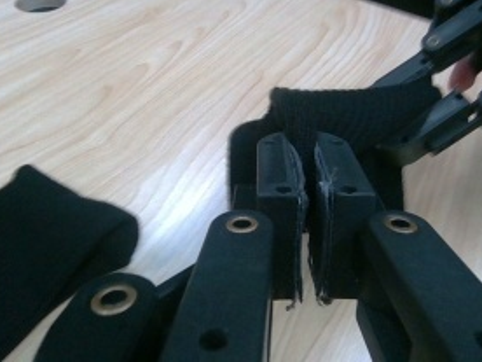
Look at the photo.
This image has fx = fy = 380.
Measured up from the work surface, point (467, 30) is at 127 millimetres.
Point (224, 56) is 0 millimetres above the work surface.
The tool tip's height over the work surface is 113 millimetres.
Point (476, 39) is 122 millimetres above the work surface.
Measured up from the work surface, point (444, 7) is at 129 millimetres.
